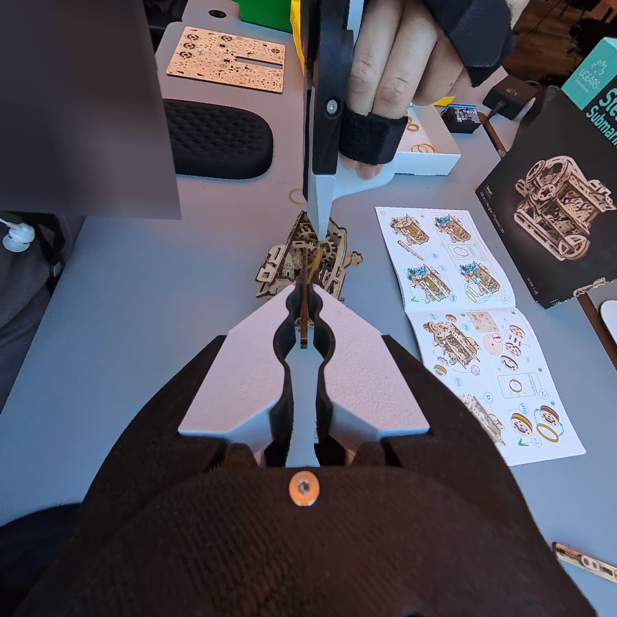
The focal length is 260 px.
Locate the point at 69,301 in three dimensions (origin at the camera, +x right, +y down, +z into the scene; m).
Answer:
(-0.217, -0.006, 0.235)

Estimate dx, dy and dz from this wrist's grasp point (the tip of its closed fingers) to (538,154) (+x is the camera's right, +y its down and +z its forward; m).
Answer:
(0.267, -0.165, 0.145)

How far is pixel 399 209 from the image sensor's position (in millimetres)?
350

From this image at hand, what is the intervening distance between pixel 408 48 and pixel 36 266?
0.998 ft

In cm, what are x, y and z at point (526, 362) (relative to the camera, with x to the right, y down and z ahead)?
(22.9, 5.6, 27.2)

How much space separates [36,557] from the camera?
15.0 centimetres

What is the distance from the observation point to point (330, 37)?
4.39 inches

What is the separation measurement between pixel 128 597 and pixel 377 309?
0.26m

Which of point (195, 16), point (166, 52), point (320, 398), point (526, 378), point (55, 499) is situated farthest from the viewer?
point (195, 16)

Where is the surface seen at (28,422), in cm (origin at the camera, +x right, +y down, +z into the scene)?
(-20.9, 8.4, 19.2)

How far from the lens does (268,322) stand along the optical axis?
103 mm

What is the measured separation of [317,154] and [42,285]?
0.854 ft

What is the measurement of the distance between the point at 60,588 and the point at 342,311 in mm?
97

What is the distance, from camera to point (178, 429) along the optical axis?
6.4 centimetres

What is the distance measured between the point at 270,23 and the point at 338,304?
2.411 feet

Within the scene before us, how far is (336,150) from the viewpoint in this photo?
0.498 feet

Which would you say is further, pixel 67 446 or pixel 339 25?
pixel 67 446

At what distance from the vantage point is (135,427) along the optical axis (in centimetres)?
6.5

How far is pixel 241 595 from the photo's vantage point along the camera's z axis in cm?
3.8

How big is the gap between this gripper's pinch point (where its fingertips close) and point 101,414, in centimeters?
19.2

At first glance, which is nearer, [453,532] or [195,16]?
[453,532]

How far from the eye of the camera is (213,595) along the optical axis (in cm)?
3.8

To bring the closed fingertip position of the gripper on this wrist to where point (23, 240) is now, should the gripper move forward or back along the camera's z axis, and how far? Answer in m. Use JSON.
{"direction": "forward", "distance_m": 0.034}

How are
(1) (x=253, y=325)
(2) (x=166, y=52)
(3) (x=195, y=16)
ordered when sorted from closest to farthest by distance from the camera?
(1) (x=253, y=325) < (2) (x=166, y=52) < (3) (x=195, y=16)

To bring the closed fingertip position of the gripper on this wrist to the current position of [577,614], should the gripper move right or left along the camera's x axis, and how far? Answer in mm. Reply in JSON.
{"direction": "right", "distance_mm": 42}

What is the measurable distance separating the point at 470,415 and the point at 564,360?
32.2 centimetres

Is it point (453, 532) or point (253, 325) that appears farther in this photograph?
point (253, 325)
